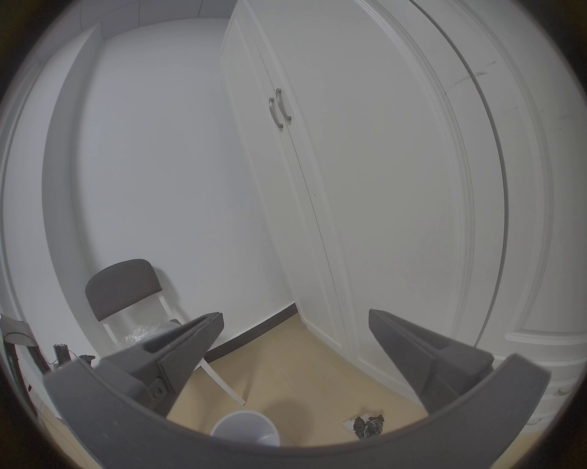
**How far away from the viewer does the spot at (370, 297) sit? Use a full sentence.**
From where the picture was taken, the spot at (370, 297) is about 36.8 centimeters away.

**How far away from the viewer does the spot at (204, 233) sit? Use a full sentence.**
From where the picture was taken, the spot at (204, 233) is about 81.1 centimeters away.

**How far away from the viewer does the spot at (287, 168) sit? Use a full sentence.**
From where the picture was taken, the spot at (287, 168) is about 46.5 centimeters away.

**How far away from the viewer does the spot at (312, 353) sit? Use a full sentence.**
From where the picture was taken, the spot at (312, 353) is about 74.3 centimeters away.

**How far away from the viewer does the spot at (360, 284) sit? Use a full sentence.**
From where the picture was taken, the spot at (360, 284) is about 38.3 centimeters away.

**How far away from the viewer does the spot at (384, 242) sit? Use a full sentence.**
From where the picture was taken, the spot at (384, 242) is about 28.6 centimeters away.

